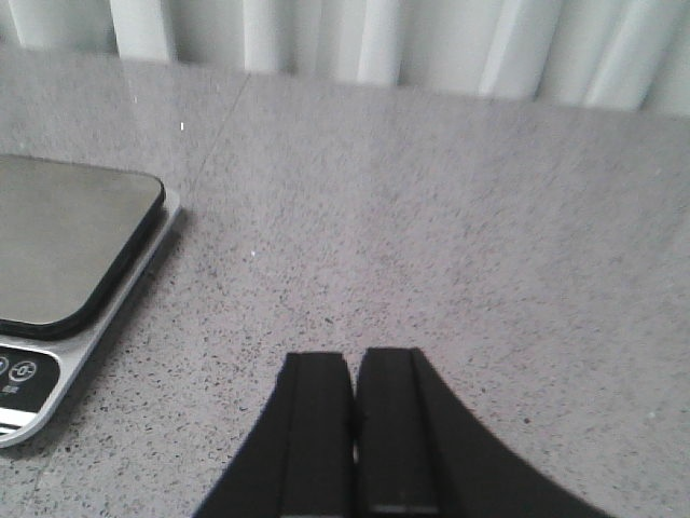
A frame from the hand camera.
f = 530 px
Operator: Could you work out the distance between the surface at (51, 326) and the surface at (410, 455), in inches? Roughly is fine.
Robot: 10 inches
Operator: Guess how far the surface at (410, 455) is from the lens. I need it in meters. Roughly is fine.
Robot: 0.08 meters
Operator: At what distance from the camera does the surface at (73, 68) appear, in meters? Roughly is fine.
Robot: 0.58 meters
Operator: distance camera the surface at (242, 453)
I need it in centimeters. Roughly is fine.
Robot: 8 centimeters
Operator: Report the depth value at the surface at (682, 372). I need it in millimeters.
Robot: 325 millimeters
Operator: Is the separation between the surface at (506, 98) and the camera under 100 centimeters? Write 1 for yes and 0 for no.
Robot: 1
